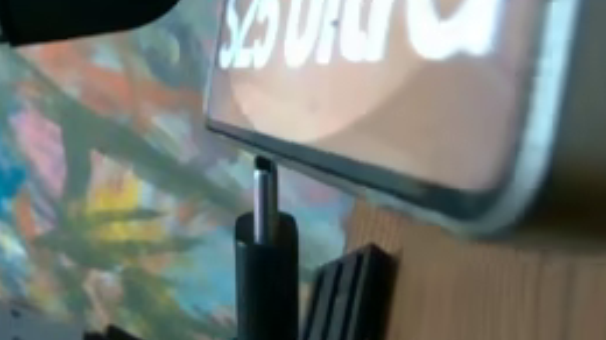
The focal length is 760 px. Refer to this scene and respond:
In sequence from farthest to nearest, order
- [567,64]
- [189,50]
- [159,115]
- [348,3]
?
[159,115] → [189,50] → [348,3] → [567,64]

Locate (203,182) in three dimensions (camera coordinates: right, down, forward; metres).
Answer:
(-0.152, 0.019, 1.139)

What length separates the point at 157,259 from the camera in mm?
1313

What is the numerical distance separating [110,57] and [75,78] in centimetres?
7.5

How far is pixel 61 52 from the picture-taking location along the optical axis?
1009mm

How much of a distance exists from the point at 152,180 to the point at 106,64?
0.227 meters

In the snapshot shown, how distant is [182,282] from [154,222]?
0.161m

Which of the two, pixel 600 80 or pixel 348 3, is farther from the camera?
pixel 348 3

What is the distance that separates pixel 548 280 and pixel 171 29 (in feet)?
2.122

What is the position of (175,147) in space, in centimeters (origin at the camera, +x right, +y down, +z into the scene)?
(-18.7, -3.3, 109.5)

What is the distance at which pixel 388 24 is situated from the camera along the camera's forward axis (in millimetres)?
49

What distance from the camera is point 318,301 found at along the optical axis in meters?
0.541

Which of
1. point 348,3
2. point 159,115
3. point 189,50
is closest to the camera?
point 348,3

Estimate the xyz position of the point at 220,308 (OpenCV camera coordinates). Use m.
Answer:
(-0.153, 0.252, 1.377)

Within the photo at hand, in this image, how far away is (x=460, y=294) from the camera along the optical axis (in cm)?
45.7

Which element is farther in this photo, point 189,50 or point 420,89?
point 189,50

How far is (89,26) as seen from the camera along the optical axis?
0.709ft

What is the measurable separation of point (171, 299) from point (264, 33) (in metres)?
1.364

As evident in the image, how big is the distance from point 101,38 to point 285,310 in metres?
0.945

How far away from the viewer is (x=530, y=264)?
1.403 ft

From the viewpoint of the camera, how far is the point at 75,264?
1387 millimetres

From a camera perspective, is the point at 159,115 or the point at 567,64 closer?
the point at 567,64

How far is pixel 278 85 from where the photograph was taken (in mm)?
71
